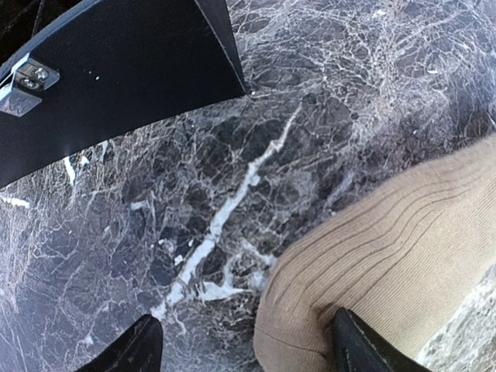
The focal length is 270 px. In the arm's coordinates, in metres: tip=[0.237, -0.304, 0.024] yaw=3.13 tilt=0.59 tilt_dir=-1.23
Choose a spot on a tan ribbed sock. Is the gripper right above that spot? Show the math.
Tan ribbed sock: at (400, 257)
Where the gripper would land: (252, 316)
Error right in the picture ≈ 0.060 m
Error up in the picture ≈ 0.023 m
Picture right, in the arm's axes = (cos(yaw), sin(yaw)) = (cos(3.13), sin(3.13)) = (-1.000, 0.012)
Picture up, in the arm's axes = (-sin(yaw), cos(yaw)) = (-0.012, -1.000)
Move = error right × picture right + error up × picture up = 0.060 × (-1.000, 0.012) + 0.023 × (-0.012, -1.000) = (-0.060, -0.022) m
Target = tip + move = (0.237, -0.304) + (-0.060, -0.022) = (0.177, -0.326) m
Length of the move = √((-0.060)² + (-0.022)²) = 0.064 m
Lined up (within 0.02 m)? 0.064 ≥ 0.02, so no
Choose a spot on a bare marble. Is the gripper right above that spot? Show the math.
Bare marble: at (167, 221)
Where the gripper would land: (252, 316)
Error right in the picture ≈ -0.040 m
Error up in the picture ≈ 0.040 m
Picture right, in the arm's axes = (cos(yaw), sin(yaw)) = (cos(3.13), sin(3.13)) = (-1.000, 0.012)
Picture up, in the arm's axes = (-sin(yaw), cos(yaw)) = (-0.012, -1.000)
Move = error right × picture right + error up × picture up = -0.040 × (-1.000, 0.012) + 0.040 × (-0.012, -1.000) = (0.040, -0.040) m
Target = tip + move = (0.237, -0.304) + (0.040, -0.040) = (0.277, -0.344) m
Length of the move = √(0.040² + (-0.040)²) = 0.057 m
Lined up (within 0.02 m)? 0.057 ≥ 0.02, so no
